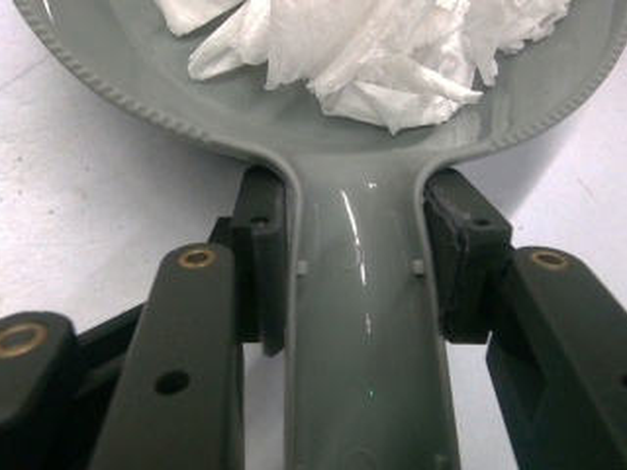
1. How far are the spot at pixel [271, 75] and the spot at pixel [32, 208] from each other, in m?
~0.076 metres
2. What's the depth to the spot at pixel [271, 75], in m?
That's 0.118 metres.
3. What's the length of the vector from the spot at pixel [475, 83] to the spot at pixel [602, 226], in m?
roughly 0.062 metres
